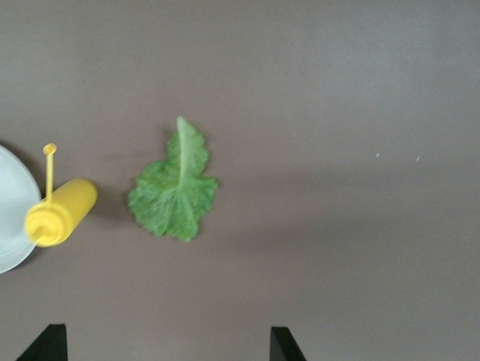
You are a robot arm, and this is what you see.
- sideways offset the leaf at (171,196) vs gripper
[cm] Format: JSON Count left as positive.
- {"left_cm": 1.8}
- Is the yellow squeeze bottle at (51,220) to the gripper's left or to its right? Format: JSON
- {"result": "left"}
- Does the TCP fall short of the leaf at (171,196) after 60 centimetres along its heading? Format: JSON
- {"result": false}
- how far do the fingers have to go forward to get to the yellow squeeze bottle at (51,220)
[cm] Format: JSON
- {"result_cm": 18.4}
